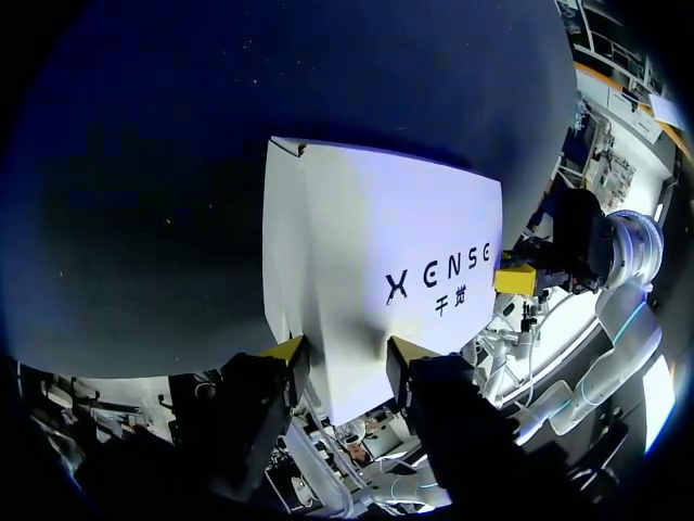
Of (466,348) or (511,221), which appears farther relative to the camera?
(466,348)

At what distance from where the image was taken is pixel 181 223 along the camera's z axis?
0.336ft

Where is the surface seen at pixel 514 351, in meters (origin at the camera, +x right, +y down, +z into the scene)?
(1.029, 0.597, 1.058)

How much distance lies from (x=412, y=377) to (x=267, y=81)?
0.144 metres

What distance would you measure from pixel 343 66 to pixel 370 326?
0.141 meters

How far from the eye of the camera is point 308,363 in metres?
0.114

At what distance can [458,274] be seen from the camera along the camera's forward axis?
0.529 ft

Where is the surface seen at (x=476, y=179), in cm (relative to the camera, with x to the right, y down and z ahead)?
(10.2, -6.0, 15.6)

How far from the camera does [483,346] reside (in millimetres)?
1691

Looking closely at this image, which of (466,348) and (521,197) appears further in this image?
(466,348)

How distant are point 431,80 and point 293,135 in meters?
0.106

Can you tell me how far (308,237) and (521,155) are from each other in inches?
13.74

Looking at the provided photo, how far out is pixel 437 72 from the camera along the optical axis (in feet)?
0.379

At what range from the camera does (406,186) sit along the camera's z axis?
4.37 inches

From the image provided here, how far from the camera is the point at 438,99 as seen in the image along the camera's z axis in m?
0.133

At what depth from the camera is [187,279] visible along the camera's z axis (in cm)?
12.4

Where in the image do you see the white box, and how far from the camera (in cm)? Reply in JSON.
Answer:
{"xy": [369, 250], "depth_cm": 10.6}
